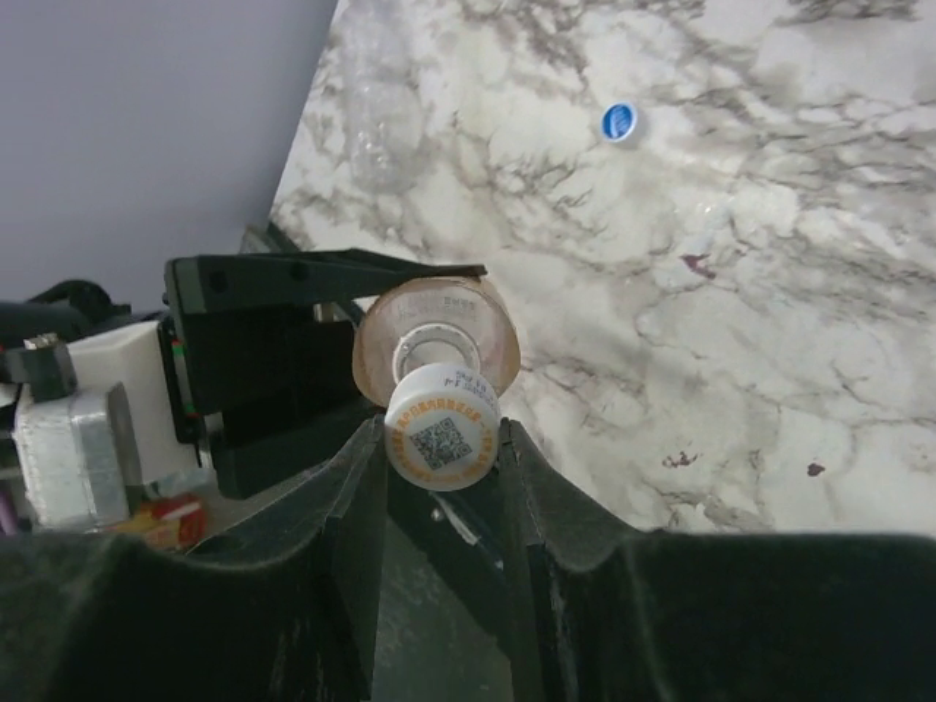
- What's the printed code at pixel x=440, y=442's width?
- roughly 0.4 inches
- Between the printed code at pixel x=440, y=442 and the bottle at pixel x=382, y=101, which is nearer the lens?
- The printed code, I think.
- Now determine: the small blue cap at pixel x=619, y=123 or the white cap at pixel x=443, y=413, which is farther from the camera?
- The small blue cap.
